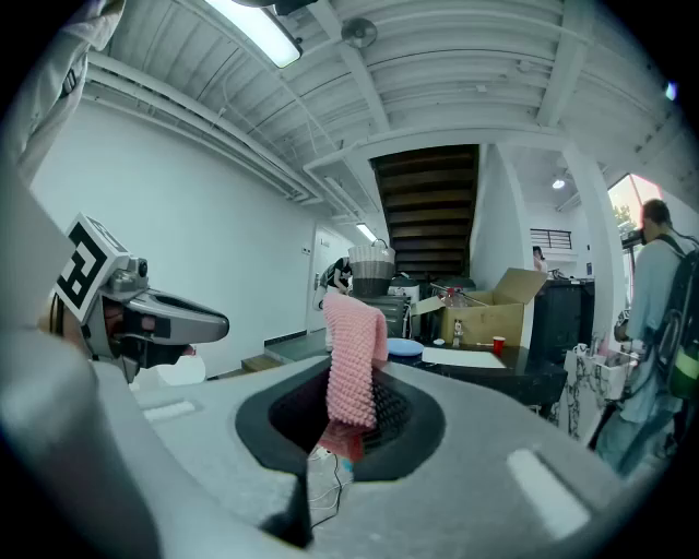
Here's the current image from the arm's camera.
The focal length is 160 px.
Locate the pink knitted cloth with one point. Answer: 353,360
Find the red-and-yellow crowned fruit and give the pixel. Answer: I can't tell, because I don't see any red-and-yellow crowned fruit.
